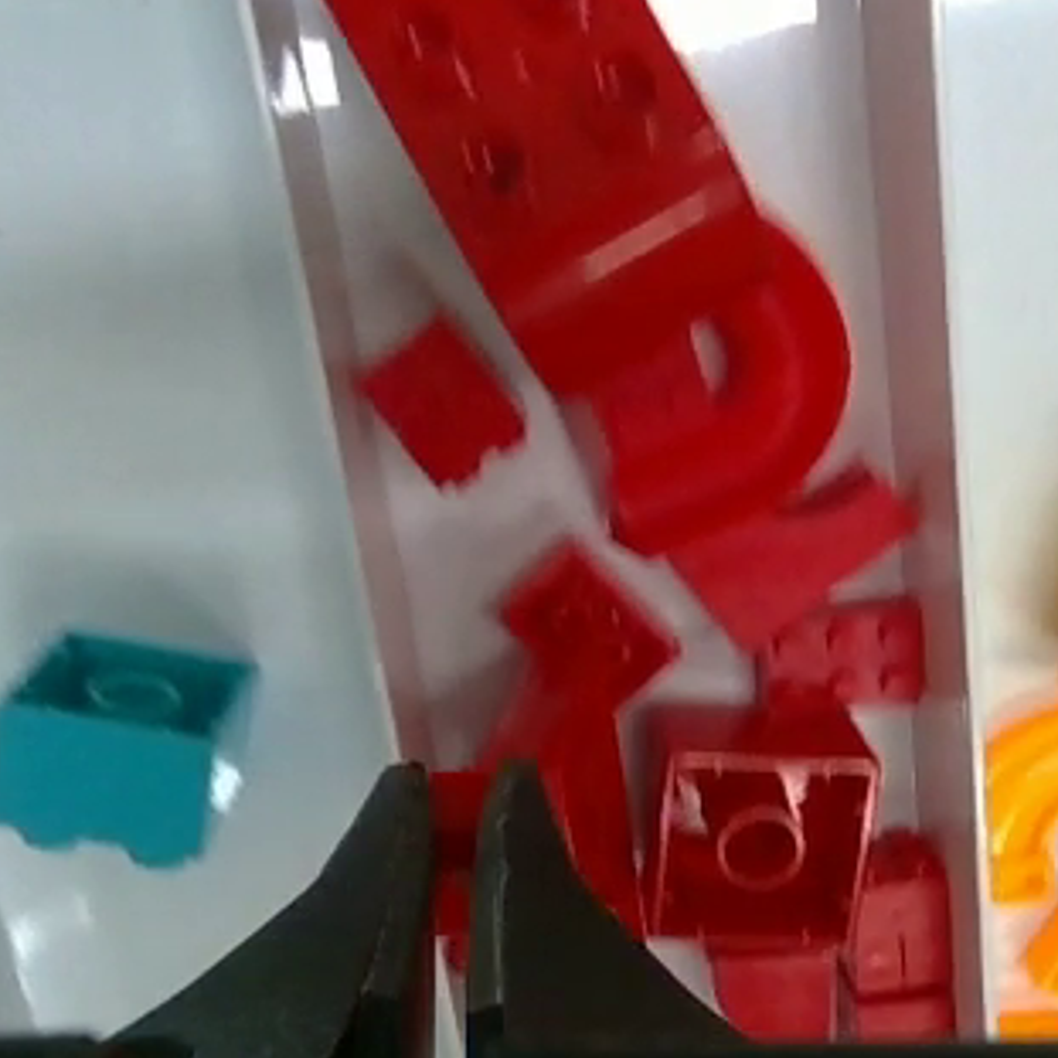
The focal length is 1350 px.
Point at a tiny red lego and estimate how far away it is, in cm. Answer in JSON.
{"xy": [437, 396], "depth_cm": 18.6}
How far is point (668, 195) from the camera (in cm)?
15.2
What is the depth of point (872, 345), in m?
0.198
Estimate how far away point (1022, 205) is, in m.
0.192
